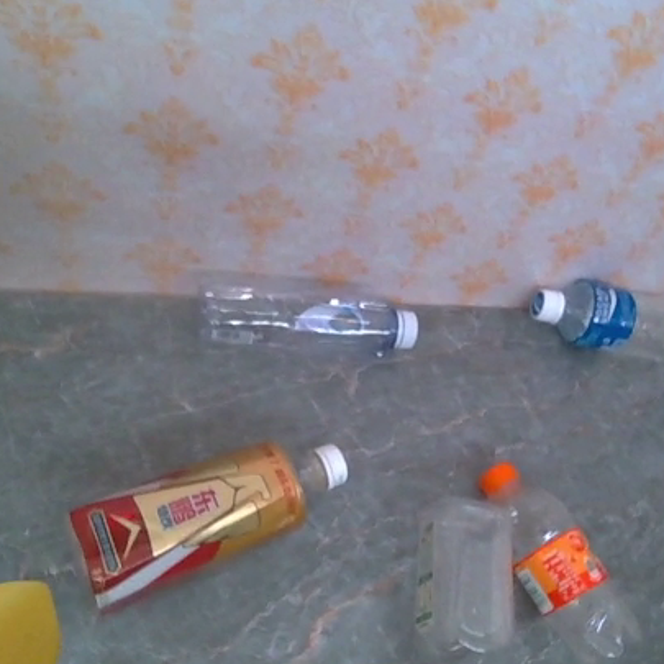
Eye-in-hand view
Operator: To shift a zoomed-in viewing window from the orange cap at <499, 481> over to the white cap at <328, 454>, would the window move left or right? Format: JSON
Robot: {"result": "left"}
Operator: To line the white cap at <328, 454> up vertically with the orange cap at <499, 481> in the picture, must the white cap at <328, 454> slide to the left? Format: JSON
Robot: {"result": "no"}
